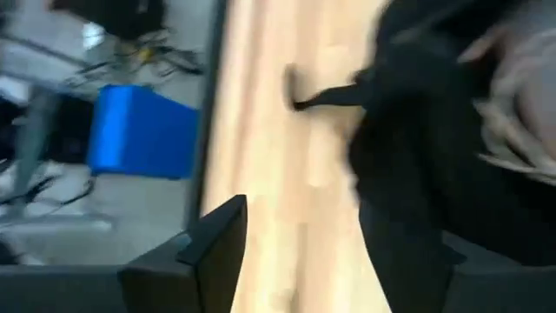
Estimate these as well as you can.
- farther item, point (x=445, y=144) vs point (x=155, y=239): point (x=155, y=239)
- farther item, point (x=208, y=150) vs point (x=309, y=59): point (x=208, y=150)
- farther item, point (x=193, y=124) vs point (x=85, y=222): point (x=85, y=222)
